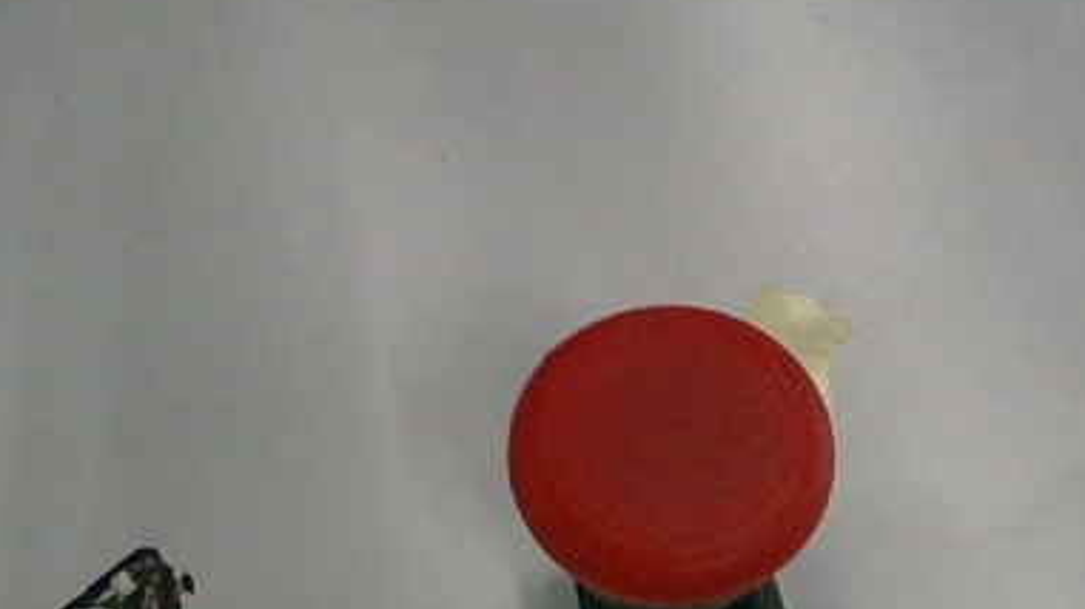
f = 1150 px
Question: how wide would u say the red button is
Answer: about 3.7 centimeters

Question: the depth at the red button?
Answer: about 13.0 centimeters

